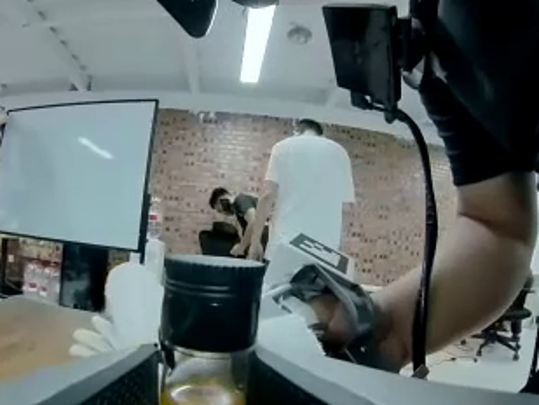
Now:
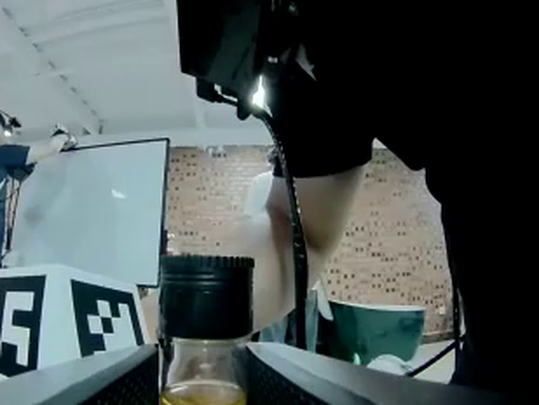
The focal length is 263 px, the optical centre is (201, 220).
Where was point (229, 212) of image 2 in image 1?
[216, 179]
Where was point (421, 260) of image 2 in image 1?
[399, 245]
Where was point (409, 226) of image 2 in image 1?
[391, 210]
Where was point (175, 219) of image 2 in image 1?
[160, 183]
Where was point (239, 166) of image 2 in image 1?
[230, 134]
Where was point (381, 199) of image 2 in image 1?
[367, 181]
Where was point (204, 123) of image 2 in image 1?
[198, 86]
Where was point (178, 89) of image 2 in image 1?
[173, 49]
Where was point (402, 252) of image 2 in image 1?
[381, 235]
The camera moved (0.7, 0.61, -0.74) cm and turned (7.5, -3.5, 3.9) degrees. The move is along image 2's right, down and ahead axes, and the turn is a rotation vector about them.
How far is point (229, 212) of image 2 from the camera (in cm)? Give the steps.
Match in image 1: (216, 179)
Lens distortion: small
Corrected for the turn = (216, 179) rotated by (-7.5, 3.5, -3.9) degrees = (230, 212)
Shift in x = 230 − 229 = 1 px, too small to triangulate
Depth ≈ 310.8 cm
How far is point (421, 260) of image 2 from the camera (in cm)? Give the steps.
Match in image 1: (399, 245)
Lens distortion: too large to triangulate
Depth ≈ 276.9 cm
